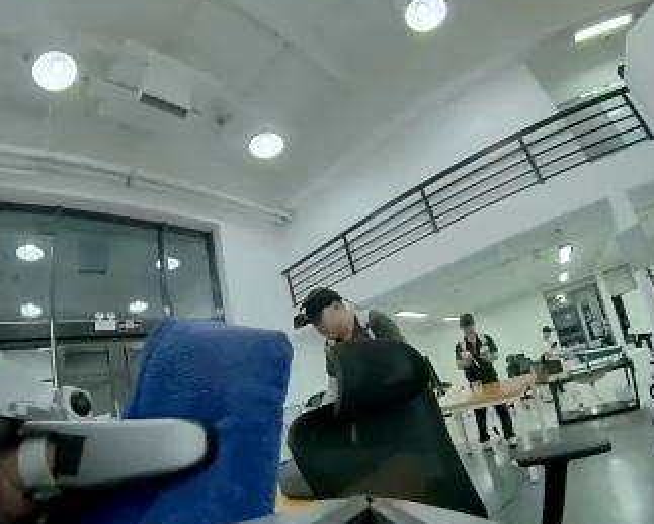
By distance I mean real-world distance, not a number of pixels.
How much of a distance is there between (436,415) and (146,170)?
17.889ft

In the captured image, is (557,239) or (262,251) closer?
(557,239)

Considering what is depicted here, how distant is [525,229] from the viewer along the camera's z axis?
11.020 feet

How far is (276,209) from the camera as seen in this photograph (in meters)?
6.509

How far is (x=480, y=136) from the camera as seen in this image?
4110mm

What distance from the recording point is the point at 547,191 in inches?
129.16

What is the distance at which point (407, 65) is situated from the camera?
4412 mm

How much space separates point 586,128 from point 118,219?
6.818m

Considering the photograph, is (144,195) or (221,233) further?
(221,233)

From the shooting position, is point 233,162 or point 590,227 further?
point 233,162

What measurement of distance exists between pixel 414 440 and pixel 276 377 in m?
0.677

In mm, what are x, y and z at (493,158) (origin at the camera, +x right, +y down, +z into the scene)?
(2196, -1518, 3918)

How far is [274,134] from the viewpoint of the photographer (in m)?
4.770

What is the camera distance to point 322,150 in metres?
5.752

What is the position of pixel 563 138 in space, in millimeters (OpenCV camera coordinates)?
(2922, -1783, 3321)

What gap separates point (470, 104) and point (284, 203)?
3.967 metres

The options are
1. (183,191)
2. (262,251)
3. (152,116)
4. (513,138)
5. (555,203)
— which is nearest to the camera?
(555,203)

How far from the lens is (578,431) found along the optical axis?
2.168m

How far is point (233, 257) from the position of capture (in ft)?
18.539

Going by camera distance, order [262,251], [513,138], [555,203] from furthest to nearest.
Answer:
[262,251] > [513,138] > [555,203]

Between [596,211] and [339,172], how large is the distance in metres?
4.225

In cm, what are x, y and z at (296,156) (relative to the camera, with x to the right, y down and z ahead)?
(-56.6, -193.1, 578.6)

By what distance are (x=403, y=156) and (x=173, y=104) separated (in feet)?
10.936
